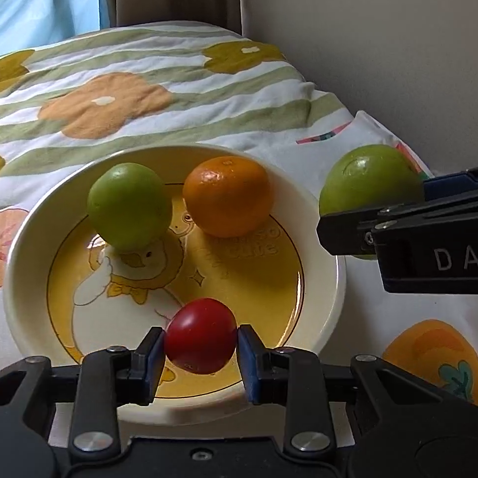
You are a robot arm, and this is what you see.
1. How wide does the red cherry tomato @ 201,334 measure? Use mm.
27 mm.
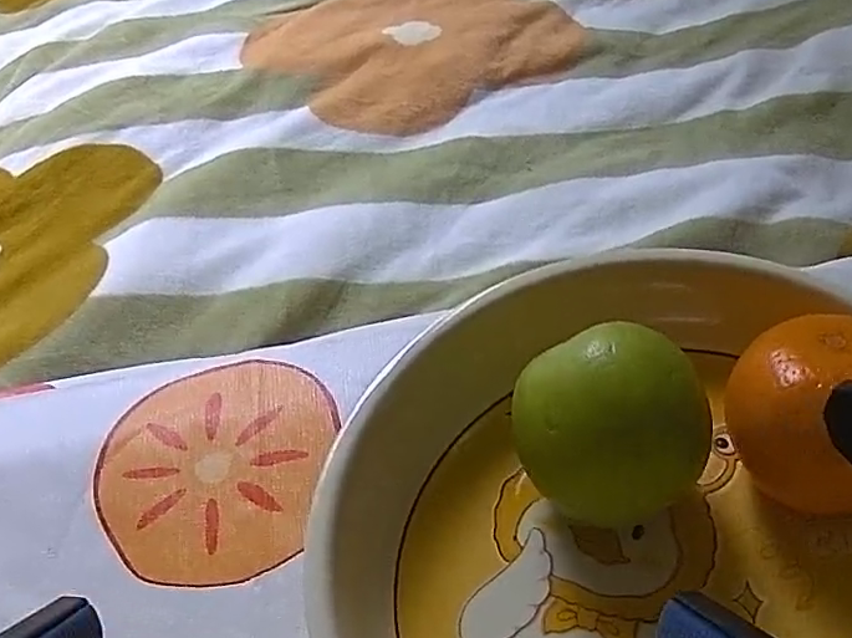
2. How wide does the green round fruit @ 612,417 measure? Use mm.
50 mm.
